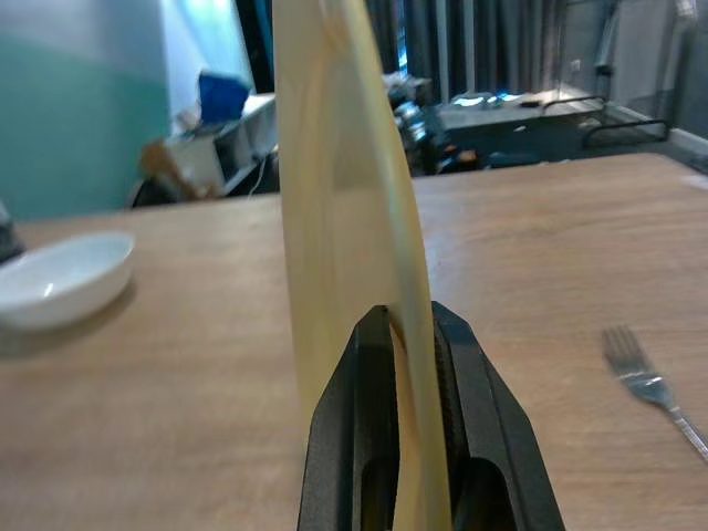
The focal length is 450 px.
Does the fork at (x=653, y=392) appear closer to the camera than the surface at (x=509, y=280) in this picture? yes
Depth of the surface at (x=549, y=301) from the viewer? roughly 35.6 centimetres
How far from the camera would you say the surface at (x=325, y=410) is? roughly 7.3 centimetres
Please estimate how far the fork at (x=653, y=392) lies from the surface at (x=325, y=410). roughly 25.5 centimetres
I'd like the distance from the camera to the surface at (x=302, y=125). roughly 16.1 centimetres
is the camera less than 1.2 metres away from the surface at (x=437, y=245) yes
